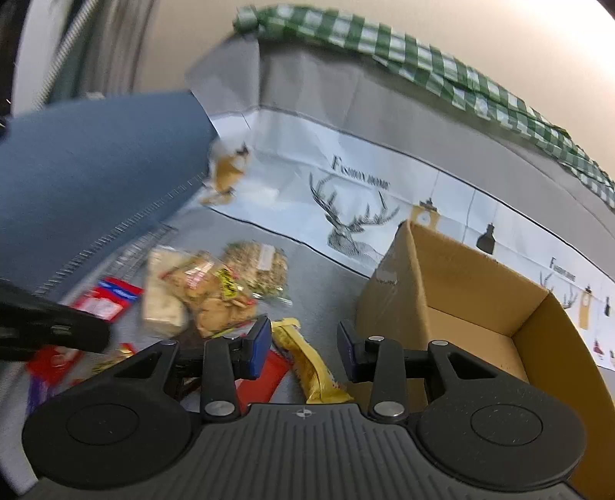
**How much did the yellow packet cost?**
The photo can't tell us what it cost.

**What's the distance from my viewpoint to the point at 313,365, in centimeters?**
23.3 cm.

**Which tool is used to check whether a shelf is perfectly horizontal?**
A spirit level

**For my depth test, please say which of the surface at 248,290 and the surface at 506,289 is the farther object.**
The surface at 506,289.

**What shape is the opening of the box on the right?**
It looks rectangular.

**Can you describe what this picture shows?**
A black gripper is in front of several packaged snacks and an open cardboard box on a grey surface, with a deer-print fabric behind them.

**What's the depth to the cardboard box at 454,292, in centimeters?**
35.6 cm.

